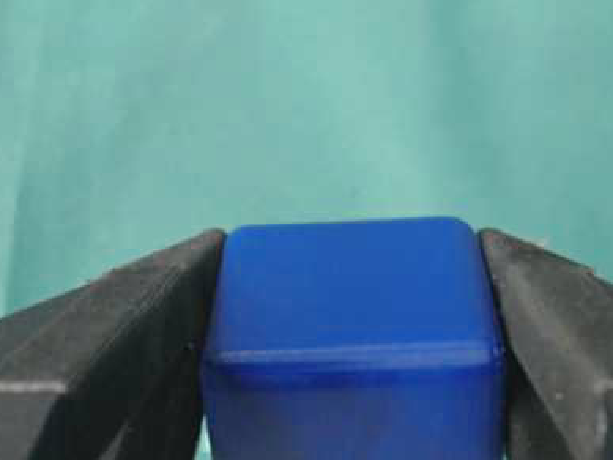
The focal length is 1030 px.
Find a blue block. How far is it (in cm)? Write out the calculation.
Position in the image: (355, 356)
Opposite edges: (204, 391), (501, 391)
Apparent size = 501 - 204 = 297 px
True size: about 3.6 cm
Distance = focal length * true size / apparent size = 1030 * 3.6 / 297 = 12.5 cm
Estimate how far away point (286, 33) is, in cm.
39.6
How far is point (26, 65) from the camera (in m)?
0.378
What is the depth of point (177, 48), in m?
0.388
